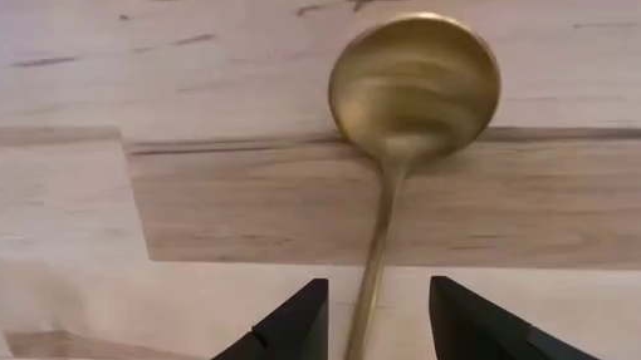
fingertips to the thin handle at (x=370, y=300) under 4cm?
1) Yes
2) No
1)
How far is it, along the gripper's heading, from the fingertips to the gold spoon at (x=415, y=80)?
10mm
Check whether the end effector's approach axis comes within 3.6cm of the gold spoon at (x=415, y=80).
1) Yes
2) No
2)
